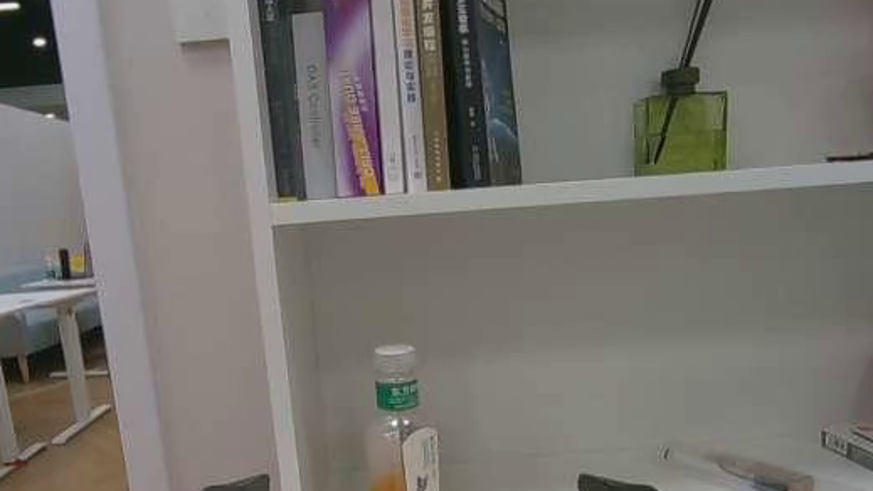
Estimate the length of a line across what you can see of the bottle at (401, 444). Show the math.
True size ≈ 6.7 cm
Opposite edges: (366, 446), (437, 443)
Size in pixels = √((437 - 366)² + (446 - 443)²) = 71 px
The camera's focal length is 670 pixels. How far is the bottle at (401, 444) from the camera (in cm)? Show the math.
Depth = focal length × true size / size in pixels = 670 × 6.7 / 71 = 63.2 cm
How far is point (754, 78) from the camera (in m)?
0.767
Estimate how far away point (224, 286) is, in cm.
81.2
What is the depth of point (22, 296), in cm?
372.9
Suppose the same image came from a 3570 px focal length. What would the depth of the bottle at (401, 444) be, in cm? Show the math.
Depth = focal length × true size / size in pixels = 3570 × 6.7 / 71 = 336.9 cm
